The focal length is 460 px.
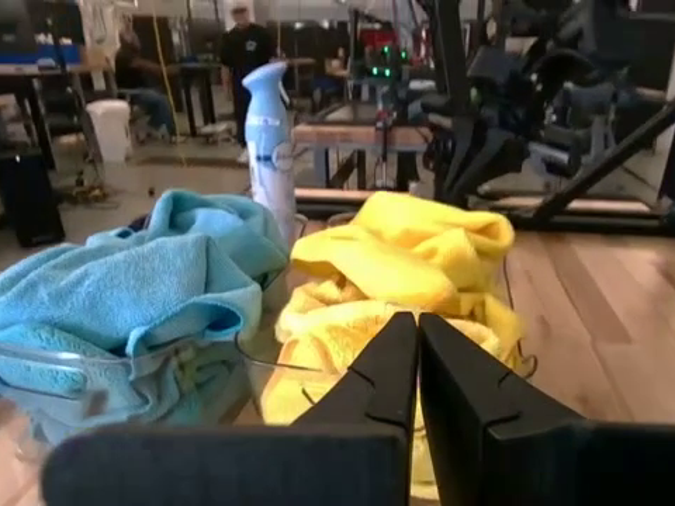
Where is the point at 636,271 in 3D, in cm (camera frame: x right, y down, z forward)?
(37.2, 2.3, 53.2)

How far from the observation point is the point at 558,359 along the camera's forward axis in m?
0.385

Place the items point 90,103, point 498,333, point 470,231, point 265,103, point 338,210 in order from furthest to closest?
point 90,103 → point 338,210 → point 265,103 → point 470,231 → point 498,333

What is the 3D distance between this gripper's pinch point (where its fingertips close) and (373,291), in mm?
160

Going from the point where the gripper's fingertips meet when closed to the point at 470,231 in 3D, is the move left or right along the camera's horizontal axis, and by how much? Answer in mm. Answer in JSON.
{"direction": "right", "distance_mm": 87}

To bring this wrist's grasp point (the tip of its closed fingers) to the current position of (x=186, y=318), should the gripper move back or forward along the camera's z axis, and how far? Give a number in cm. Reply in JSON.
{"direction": "forward", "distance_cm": 16.0}

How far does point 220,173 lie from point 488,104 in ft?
12.648

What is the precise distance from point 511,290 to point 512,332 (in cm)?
26.9

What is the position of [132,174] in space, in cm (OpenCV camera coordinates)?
(-177.7, -68.2, 415.3)

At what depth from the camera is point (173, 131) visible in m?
4.648

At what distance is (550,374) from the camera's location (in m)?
0.368

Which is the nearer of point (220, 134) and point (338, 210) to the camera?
point (338, 210)

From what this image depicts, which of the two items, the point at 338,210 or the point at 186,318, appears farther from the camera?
the point at 338,210

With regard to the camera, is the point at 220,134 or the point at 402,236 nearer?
the point at 402,236

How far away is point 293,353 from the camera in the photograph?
0.759 ft

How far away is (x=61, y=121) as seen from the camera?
4014mm

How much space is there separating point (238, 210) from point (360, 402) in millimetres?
357

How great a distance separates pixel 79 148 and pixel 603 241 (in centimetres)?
447.0

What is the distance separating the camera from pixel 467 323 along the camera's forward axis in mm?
231

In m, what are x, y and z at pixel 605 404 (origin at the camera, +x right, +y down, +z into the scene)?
(0.208, 0.117, 0.333)

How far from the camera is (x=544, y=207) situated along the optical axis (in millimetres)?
667

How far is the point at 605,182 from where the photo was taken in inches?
28.01

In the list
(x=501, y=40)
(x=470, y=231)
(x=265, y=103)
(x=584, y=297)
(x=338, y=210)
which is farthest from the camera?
(x=338, y=210)

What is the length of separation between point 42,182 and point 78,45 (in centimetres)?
174.3

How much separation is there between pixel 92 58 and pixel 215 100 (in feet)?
3.496

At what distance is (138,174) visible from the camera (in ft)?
13.605

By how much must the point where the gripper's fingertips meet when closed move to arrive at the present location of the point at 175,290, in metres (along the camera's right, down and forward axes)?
(-0.116, 0.002, 0.171)
